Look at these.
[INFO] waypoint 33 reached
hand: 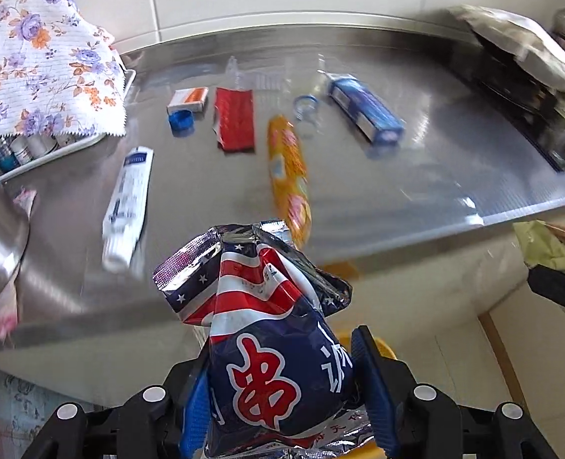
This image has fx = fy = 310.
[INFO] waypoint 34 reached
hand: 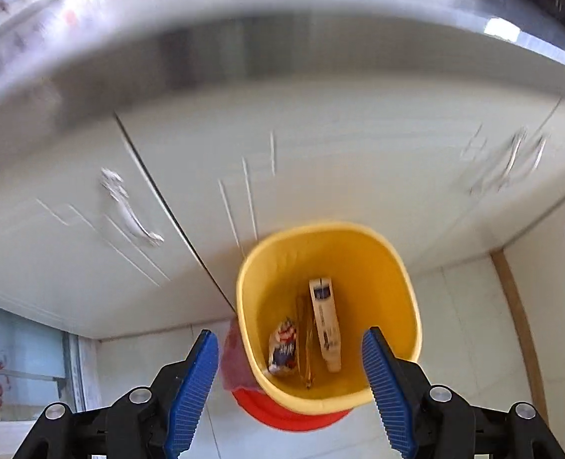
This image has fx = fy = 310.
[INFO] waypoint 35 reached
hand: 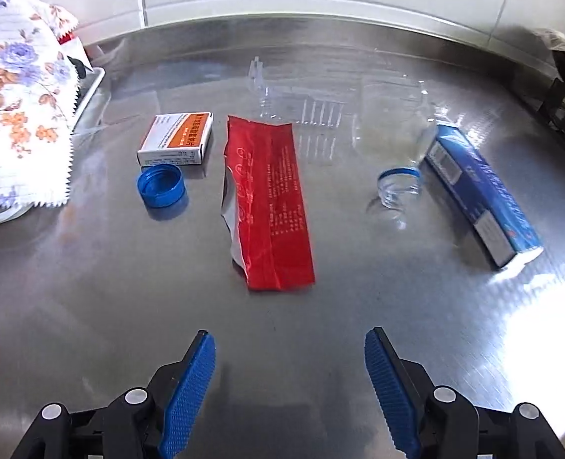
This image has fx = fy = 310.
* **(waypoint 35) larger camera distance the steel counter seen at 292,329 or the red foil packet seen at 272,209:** the red foil packet
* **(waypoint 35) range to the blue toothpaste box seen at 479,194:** 186 mm
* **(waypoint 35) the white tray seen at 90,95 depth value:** 267 mm
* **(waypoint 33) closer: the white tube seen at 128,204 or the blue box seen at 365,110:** the white tube
